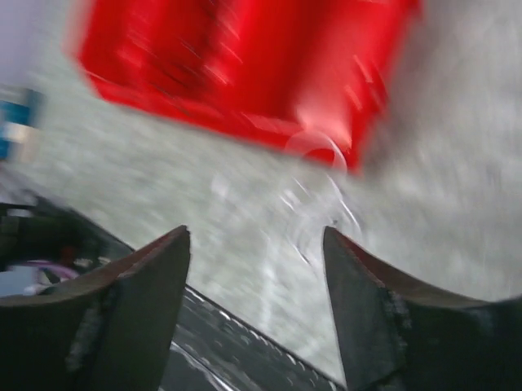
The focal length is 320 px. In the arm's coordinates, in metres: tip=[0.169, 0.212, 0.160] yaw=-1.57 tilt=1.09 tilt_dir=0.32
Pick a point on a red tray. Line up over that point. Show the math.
Red tray: at (283, 75)
Going straight down, the gripper lands at: (351, 234)
Gap right in the picture ≈ -0.060 m
Gap up in the picture ≈ 0.156 m
Picture right, in the arm's axes = (cos(yaw), sin(yaw)) = (cos(-1.57), sin(-1.57)) = (0.001, -1.000)
Picture up, in the arm's axes = (-sin(yaw), cos(yaw)) = (1.000, 0.001)
Move = gap right × picture right + gap up × picture up = -0.060 × (0.001, -1.000) + 0.156 × (1.000, 0.001) = (0.156, 0.060) m
Goal = tip + move = (0.169, 0.212) + (0.156, 0.060) = (0.325, 0.272) m
Distance to move = √(0.156² + 0.060²) = 0.167 m
Already lined up (within 0.02 m)? 0.167 ≥ 0.02, so no
